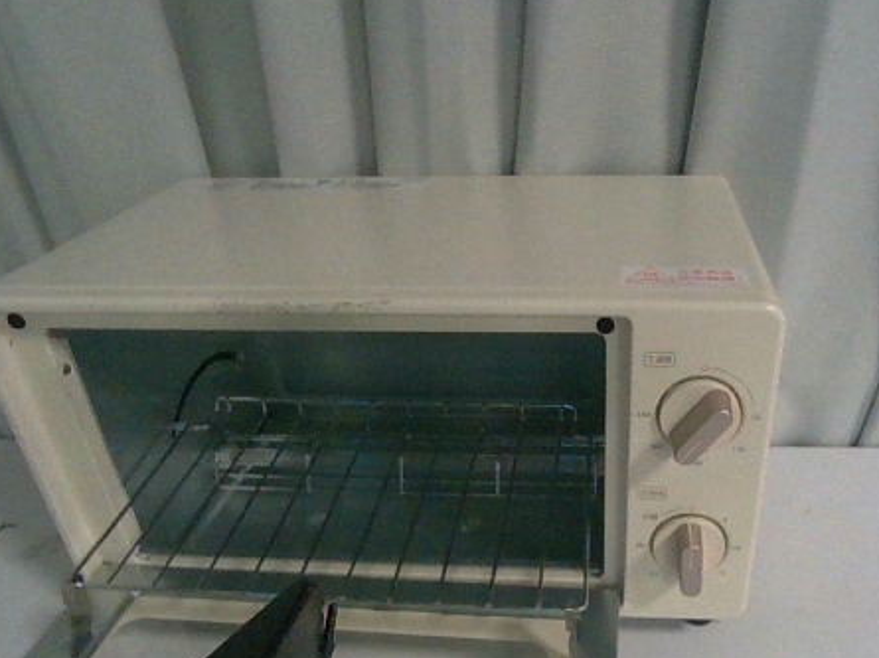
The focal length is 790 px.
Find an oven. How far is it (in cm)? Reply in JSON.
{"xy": [473, 404], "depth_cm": 54.2}
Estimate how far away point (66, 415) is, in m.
0.372
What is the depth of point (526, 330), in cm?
32.7
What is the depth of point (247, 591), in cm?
42.2
